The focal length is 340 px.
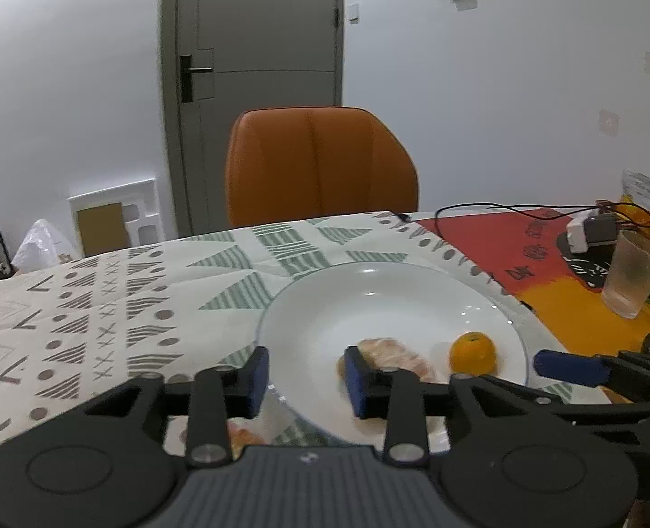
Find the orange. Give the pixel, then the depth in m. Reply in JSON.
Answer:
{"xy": [473, 352], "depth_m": 0.226}

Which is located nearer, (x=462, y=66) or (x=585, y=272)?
(x=585, y=272)

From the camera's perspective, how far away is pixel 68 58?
3.141ft

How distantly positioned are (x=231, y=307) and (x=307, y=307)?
7.9 cm

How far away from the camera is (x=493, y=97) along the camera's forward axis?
0.81 m

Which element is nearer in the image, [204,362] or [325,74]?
[204,362]

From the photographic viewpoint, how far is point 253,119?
0.66m

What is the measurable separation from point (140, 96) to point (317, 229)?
1299mm

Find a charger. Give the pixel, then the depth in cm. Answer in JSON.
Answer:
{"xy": [591, 234], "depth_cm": 45.0}

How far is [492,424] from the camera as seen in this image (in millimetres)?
63

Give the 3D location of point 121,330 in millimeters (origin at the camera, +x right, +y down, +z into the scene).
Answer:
(-191, 61, 271)

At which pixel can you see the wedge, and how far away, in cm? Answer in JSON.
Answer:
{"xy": [395, 357], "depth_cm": 24.0}

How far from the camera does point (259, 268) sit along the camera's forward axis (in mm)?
372

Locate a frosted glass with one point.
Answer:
(634, 280)

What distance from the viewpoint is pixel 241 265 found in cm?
37.6

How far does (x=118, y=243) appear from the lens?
1401 mm

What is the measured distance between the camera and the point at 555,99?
62.6 cm

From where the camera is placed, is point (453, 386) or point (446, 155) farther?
point (446, 155)

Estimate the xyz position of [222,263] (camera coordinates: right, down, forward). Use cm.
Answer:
(-11.8, -0.1, 37.7)

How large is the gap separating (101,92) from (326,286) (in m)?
1.51

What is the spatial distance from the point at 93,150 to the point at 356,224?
1.40 meters
